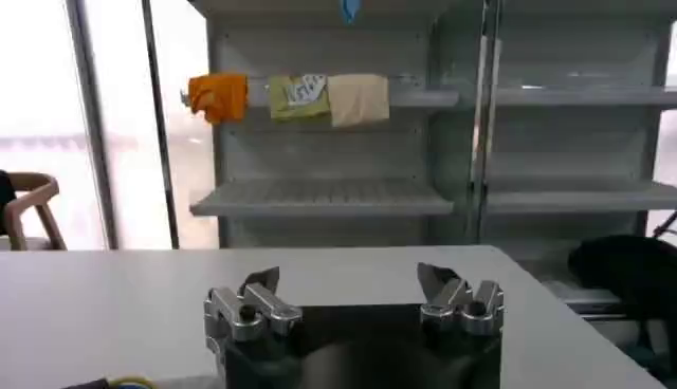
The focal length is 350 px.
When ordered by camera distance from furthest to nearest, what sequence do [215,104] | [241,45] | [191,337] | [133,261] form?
1. [241,45]
2. [215,104]
3. [133,261]
4. [191,337]

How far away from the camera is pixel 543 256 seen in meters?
1.595

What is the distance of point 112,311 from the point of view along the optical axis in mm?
461

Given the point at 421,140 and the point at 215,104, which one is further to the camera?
the point at 421,140

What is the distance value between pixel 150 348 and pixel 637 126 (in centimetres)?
194.4

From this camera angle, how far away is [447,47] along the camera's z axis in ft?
4.177

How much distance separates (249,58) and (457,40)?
2.739 ft

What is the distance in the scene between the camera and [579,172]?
5.126 feet

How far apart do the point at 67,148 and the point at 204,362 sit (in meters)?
1.972

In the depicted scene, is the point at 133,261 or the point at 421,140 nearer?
the point at 133,261

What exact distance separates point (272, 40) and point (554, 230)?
1507 millimetres

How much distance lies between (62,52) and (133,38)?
381 millimetres

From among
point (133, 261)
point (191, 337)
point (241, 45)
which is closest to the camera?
point (191, 337)

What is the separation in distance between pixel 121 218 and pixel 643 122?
2.557 meters

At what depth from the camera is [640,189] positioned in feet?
4.488

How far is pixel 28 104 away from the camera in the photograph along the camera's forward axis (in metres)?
1.751

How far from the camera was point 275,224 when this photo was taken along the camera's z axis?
62.14 inches

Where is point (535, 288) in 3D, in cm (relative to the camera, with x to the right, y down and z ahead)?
(28.8, 12.9, 51.8)

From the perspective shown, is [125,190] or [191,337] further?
[125,190]

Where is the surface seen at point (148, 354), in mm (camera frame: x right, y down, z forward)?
(-212, 168, 379)

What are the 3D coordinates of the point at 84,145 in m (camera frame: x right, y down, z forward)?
(-1.336, -0.288, 1.791)

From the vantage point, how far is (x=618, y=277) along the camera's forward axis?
3.869 ft

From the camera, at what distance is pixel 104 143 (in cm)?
176.4
